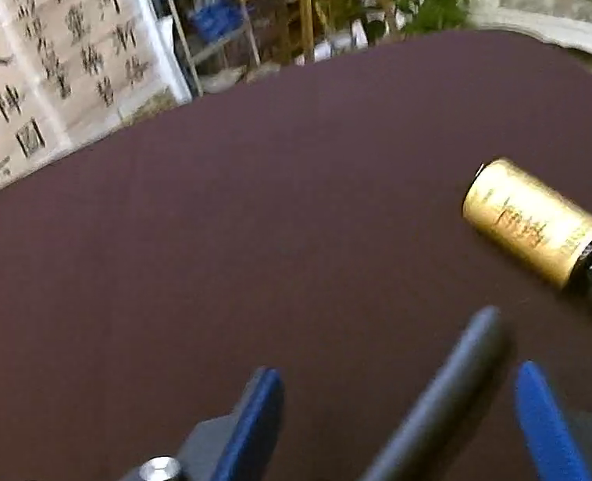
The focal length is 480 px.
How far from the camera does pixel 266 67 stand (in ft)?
5.182

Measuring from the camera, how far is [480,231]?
17.2 cm

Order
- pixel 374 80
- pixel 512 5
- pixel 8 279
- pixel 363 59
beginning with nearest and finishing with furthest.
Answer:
pixel 8 279, pixel 374 80, pixel 363 59, pixel 512 5

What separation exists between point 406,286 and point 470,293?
22 millimetres

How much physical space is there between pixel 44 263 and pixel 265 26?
1.534 metres

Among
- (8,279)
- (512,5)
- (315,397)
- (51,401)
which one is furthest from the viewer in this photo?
(512,5)

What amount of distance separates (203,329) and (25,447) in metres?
0.093

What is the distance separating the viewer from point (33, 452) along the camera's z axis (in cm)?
15.6

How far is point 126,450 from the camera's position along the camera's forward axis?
147 mm

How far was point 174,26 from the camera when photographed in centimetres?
130.1

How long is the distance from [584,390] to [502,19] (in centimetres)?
163.6

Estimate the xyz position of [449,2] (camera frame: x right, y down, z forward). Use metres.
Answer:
(0.450, -0.760, 1.326)

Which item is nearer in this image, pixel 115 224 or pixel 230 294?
pixel 230 294

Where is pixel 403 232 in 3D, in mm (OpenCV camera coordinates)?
(41, -3, 182)

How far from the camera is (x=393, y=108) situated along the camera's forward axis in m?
0.251

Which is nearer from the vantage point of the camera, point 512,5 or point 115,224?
point 115,224

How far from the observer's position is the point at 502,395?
12.4 centimetres

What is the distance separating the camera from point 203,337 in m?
0.173

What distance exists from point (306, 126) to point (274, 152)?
2.6 cm

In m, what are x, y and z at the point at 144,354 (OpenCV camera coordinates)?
(-0.060, 0.043, 0.175)

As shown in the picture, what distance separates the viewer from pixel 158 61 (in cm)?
114.5

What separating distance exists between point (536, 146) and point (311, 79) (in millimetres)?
157

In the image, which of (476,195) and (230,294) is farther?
(230,294)
